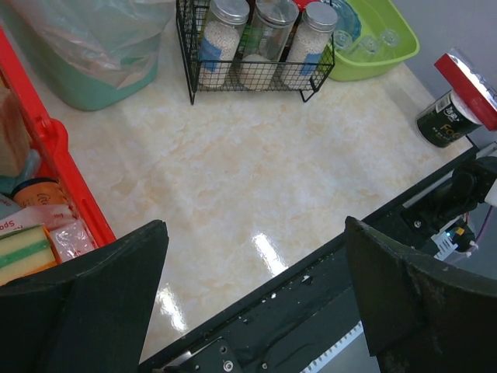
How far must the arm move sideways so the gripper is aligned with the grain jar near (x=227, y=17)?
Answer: That's 4.1cm to the left.
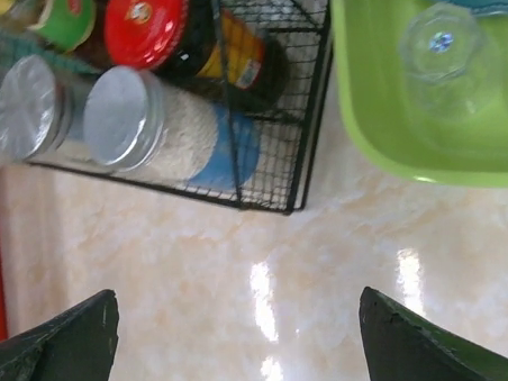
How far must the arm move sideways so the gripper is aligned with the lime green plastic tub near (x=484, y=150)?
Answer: That's 17.1cm to the right.
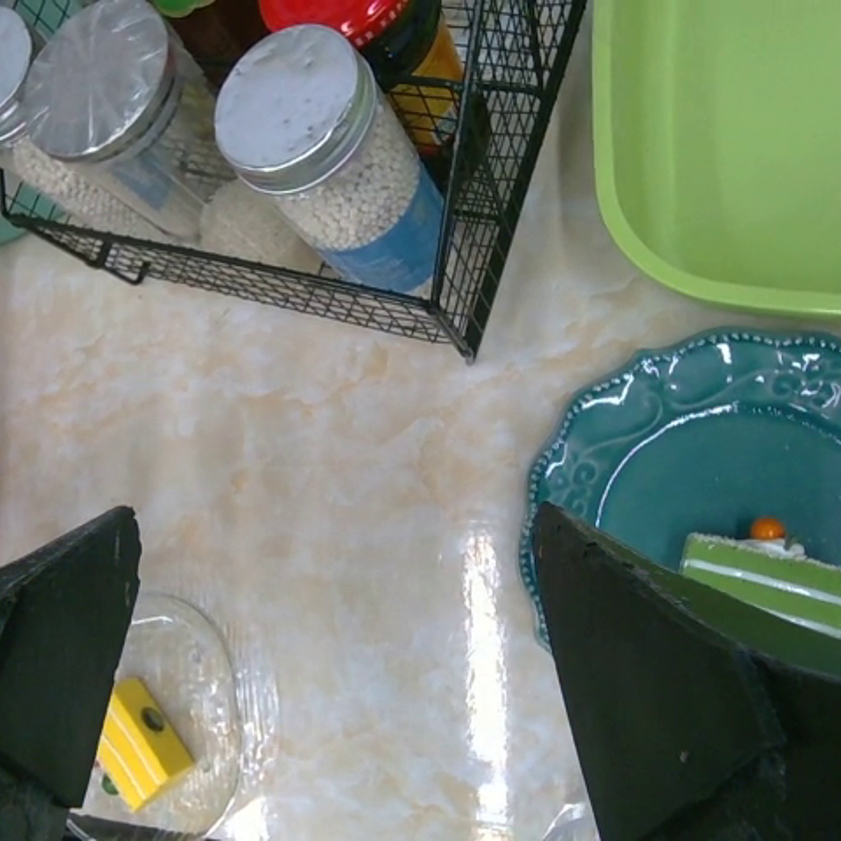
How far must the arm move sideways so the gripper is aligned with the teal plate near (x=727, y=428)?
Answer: That's 18.3cm to the right.
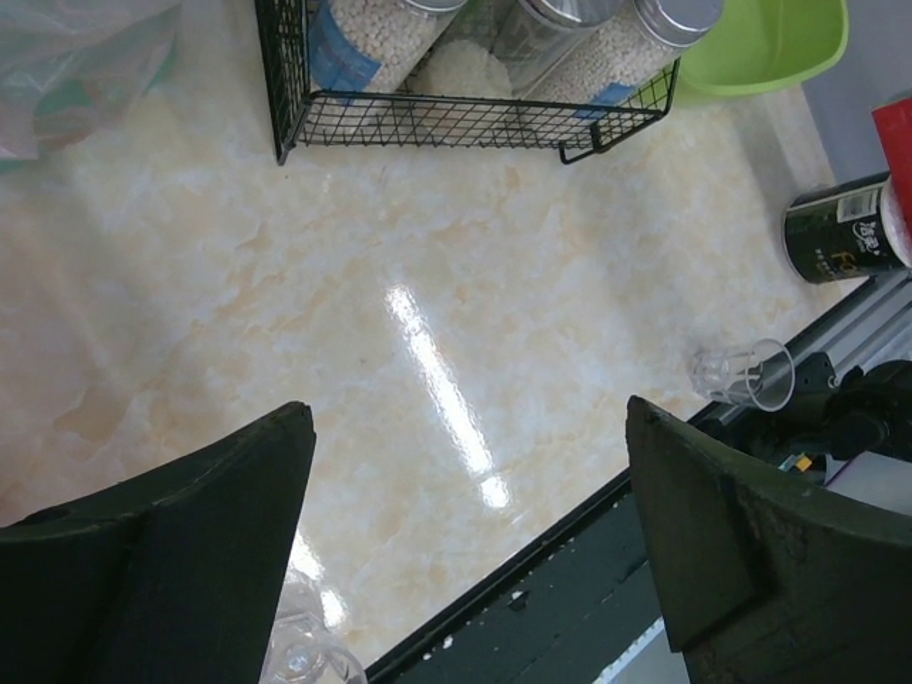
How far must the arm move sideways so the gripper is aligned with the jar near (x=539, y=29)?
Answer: That's 3.5cm to the right.
